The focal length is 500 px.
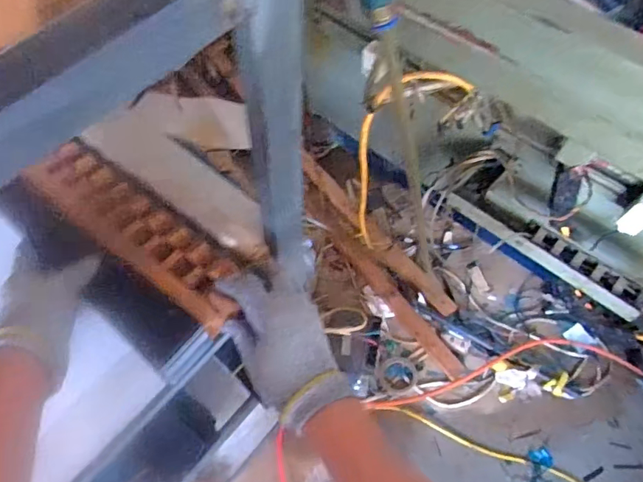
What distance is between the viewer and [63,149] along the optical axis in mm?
551

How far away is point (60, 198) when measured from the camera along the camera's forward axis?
514 millimetres

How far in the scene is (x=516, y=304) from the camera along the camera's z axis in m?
1.435

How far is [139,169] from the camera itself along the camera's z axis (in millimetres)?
579

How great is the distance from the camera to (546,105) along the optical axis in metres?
0.763

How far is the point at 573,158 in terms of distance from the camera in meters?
0.891

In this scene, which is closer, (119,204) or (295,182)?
(295,182)

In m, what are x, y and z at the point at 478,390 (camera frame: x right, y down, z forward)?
(0.407, 0.388, 1.301)

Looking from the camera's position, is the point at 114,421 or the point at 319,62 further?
the point at 319,62

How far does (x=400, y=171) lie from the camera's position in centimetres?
151.3

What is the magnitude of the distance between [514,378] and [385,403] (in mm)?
345

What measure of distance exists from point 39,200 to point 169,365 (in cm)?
22.6

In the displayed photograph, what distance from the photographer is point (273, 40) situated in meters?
0.306

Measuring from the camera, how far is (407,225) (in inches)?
60.37

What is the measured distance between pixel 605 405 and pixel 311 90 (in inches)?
47.85

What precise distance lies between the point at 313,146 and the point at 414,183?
1.345 feet

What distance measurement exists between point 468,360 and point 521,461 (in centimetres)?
26.8

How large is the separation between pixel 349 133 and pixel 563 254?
76.5 cm

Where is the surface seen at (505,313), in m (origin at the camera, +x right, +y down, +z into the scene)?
(0.529, 0.209, 1.441)

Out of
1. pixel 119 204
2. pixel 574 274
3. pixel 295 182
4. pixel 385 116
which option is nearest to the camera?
pixel 295 182

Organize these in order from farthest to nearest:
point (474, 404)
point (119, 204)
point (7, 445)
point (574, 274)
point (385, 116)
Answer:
point (385, 116) > point (474, 404) > point (574, 274) > point (119, 204) > point (7, 445)

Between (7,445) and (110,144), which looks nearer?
(7,445)

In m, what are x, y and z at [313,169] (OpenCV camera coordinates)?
(-0.025, -0.236, 1.643)
